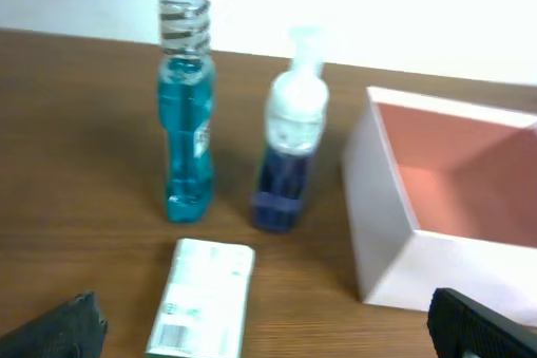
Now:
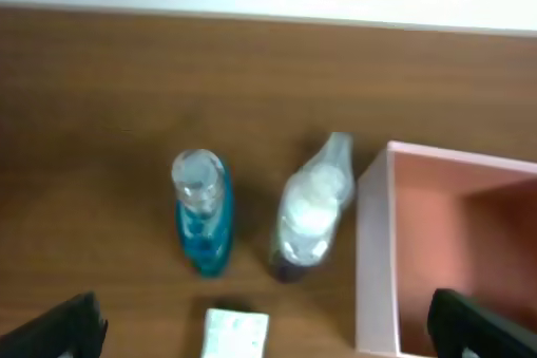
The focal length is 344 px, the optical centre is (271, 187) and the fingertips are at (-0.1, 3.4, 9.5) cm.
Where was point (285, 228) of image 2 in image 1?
[273, 118]
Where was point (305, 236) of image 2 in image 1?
[295, 120]
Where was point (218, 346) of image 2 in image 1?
[190, 273]
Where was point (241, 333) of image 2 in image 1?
[219, 261]
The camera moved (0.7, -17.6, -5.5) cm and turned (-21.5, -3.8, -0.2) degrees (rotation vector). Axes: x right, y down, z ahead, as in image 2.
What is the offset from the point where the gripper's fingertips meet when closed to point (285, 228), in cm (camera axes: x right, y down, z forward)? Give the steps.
Match in image 1: (273, 118)
Lens distortion: small
Corrected for the turn = (273, 118) rotated by (21.5, 3.8, 0.2) degrees = (299, -36)
Shift in y = -36 - 228 = -264 px
Pixels from centre = -36 - 187 = -223 px
Depth = (focal length * move down - pixels from centre * move ahead) / shift = (344 * (-17.6) - (-223) * (-5.5)) / (-264) = (-6054.4 - 1226.5) / (-264) = -7280.9 / (-264) = 27.6 cm
Right of the camera = (x - centre x) * depth / focal length = (285 - 271) * 27.6 / 344 = 1.1 cm
Down from the camera = (y - centre y) * depth / focal length = (228 - 187) * 27.6 / 344 = 3.3 cm
Offset = (right, down, depth) - fingertips = (1.1, 3.3, 27.6) - (-0.1, 3.4, 9.5) = (1.2, -0.1, 18.1) cm
Would closing now pinch that exact spot? no
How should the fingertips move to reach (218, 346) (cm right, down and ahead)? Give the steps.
Match in image 1: (190, 273)
Lens distortion: small
Corrected for the turn = (190, 273) rotated by (21.5, 3.8, 0.2) degrees = (215, 141)
Shift in y = 141 - 346 = -205 px
Pixels from centre = 141 - 187 = -46 px
Depth = (focal length * move down - pixels from centre * move ahead) / shift = (344 * (-17.6) - (-46) * (-5.5)) / (-205) = (-6054.4 - 253) / (-205) = -6307.4 / (-205) = 30.8 cm
Right of the camera = (x - centre x) * depth / focal length = (218 - 271) * 30.8 / 344 = -4.7 cm
Down from the camera = (y - centre y) * depth / focal length = (346 - 187) * 30.8 / 344 = 14.2 cm
Offset = (right, down, depth) - fingertips = (-4.7, 14.2, 30.8) - (-0.1, 3.4, 9.5) = (-4.6, 10.8, 21.3) cm
Would closing now pinch that exact spot? no
